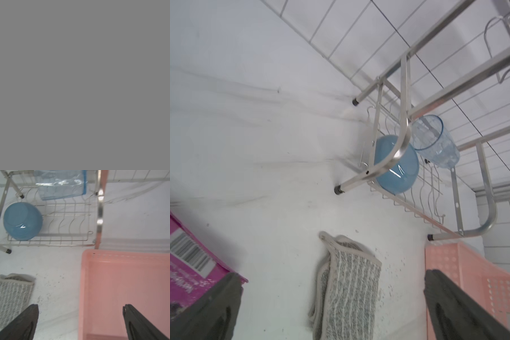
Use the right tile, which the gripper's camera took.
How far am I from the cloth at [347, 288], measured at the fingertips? Around 10.3 inches, I'd say.
